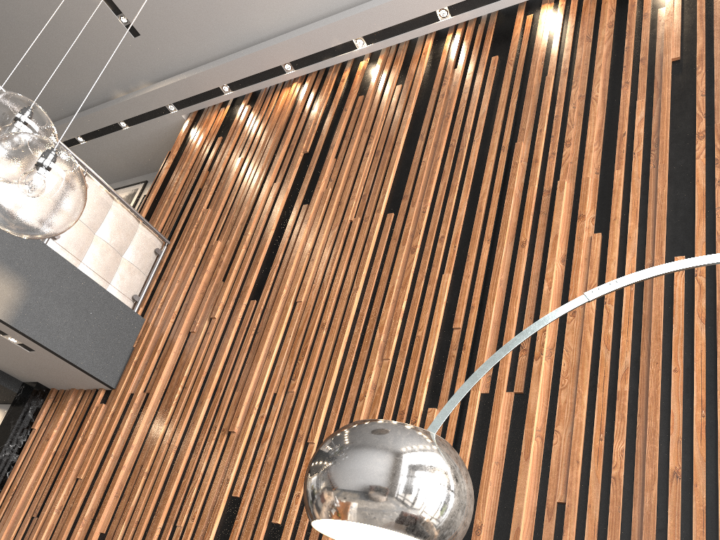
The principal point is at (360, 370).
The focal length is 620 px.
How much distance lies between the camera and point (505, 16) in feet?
14.9

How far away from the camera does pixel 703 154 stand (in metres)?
3.11

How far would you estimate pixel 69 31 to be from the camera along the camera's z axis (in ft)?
19.3

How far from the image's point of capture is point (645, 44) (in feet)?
12.1

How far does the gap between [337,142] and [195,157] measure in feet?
5.65

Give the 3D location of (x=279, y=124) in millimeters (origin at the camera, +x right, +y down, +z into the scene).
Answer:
(-689, -2105, 5264)

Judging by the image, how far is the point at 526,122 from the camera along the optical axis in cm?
384

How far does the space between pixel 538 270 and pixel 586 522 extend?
1.36 m

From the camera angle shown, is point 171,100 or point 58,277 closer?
point 58,277

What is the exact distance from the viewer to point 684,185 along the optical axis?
309 centimetres

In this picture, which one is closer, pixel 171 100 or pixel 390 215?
pixel 390 215

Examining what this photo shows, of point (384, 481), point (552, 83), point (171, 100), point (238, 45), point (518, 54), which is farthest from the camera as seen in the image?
point (171, 100)

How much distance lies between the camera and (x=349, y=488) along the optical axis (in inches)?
40.2

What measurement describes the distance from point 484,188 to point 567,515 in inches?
81.2

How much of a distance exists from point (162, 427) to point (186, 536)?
847 millimetres

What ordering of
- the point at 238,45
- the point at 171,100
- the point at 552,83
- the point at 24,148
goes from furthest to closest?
the point at 171,100 > the point at 238,45 > the point at 552,83 > the point at 24,148

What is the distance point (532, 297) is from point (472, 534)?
1256 mm

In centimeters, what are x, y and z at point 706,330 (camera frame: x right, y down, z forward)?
(151, -17, 267)

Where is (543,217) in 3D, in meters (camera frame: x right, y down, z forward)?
(1.02, -0.84, 3.40)

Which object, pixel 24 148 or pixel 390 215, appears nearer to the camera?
pixel 24 148

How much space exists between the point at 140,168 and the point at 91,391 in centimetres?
359

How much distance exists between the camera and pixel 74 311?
13.9 ft

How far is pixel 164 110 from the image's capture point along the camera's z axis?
20.4 ft
